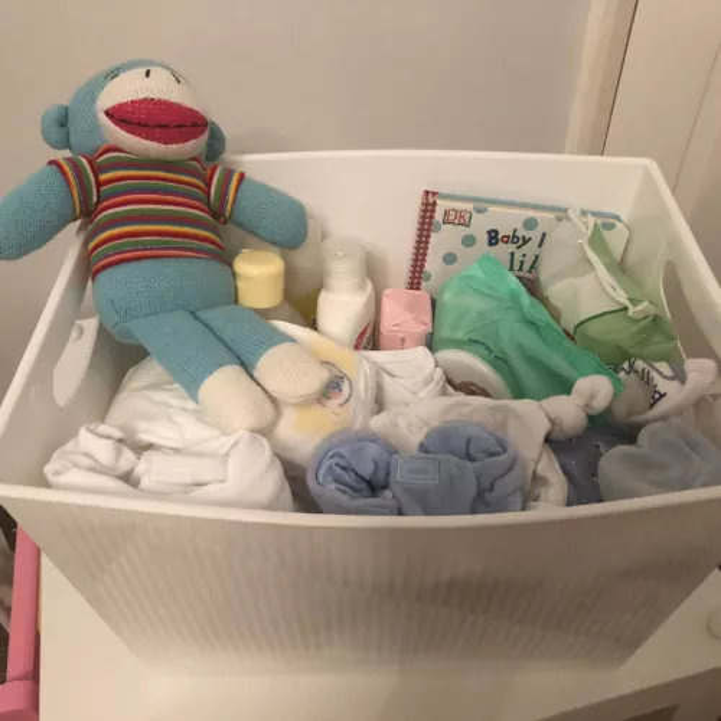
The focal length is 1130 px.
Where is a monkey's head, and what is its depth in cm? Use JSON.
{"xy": [134, 116], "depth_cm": 86.2}
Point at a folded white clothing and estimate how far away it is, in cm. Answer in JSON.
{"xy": [172, 470], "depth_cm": 78.1}
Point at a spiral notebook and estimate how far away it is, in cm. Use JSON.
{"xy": [488, 234], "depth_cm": 100.7}
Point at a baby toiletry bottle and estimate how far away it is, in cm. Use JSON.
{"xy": [306, 273], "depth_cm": 100.0}
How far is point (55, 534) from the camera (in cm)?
71.8
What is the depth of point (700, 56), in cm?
111.0
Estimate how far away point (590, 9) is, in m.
1.112
